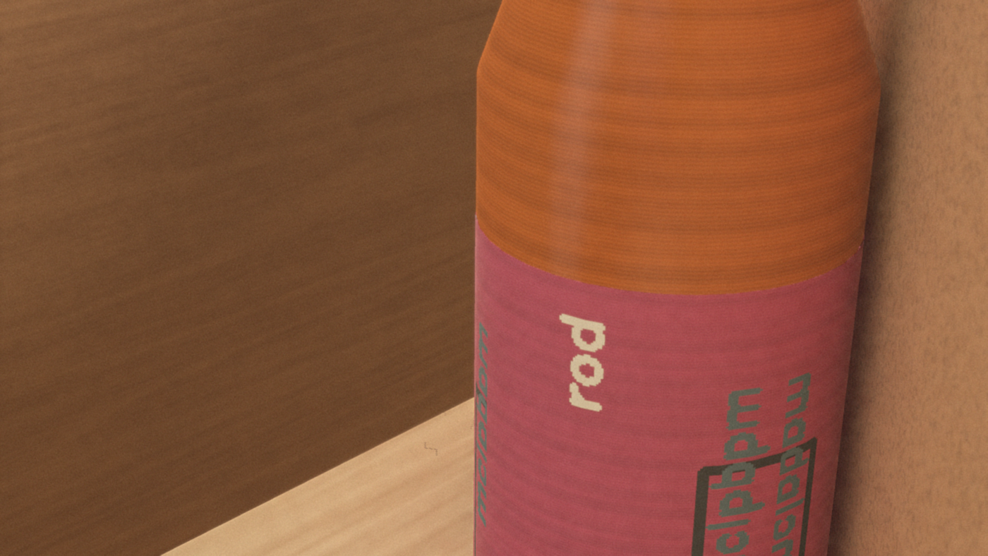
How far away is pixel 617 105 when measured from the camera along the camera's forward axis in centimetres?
20.6

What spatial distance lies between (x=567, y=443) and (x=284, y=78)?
53.5 cm

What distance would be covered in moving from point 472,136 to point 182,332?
207 millimetres

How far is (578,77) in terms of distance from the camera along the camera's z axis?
0.684 ft

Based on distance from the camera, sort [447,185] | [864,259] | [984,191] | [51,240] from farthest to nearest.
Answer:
[447,185]
[51,240]
[864,259]
[984,191]

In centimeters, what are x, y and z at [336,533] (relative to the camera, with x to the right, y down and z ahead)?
(-3.7, 6.0, 36.4)

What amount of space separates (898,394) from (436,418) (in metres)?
0.22

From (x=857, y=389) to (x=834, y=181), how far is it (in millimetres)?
45

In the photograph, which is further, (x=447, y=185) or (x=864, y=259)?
(x=447, y=185)

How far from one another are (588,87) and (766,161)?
0.03 metres

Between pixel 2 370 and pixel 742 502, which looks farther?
pixel 2 370

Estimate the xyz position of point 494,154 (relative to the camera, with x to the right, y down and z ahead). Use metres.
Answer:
(0.000, -0.018, 0.224)

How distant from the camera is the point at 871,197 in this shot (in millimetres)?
240

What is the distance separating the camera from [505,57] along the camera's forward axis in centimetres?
21.9

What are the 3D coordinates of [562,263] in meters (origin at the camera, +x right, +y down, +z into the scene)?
(0.010, -0.002, 0.218)

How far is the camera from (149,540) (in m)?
0.76

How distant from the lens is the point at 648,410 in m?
0.22

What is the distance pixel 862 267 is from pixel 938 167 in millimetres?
58

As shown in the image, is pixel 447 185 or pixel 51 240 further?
pixel 447 185

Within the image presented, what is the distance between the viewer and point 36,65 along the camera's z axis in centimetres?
63.6

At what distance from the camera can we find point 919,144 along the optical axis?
202 millimetres

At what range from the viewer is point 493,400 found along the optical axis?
9.43 inches

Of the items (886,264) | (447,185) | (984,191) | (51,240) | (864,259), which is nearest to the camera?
(984,191)
